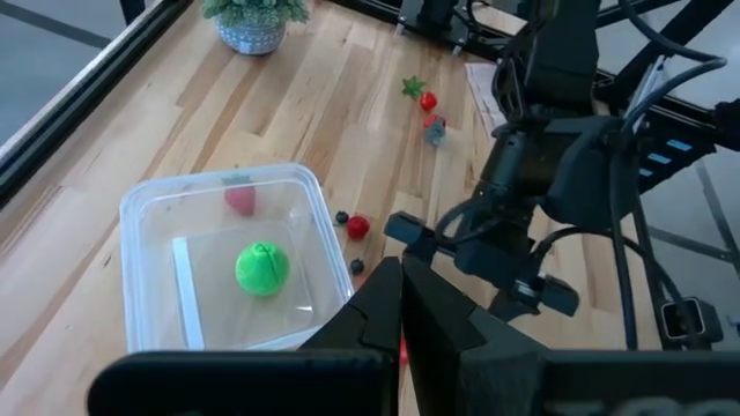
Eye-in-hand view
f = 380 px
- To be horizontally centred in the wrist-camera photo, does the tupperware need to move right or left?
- right
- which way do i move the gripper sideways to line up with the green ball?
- left
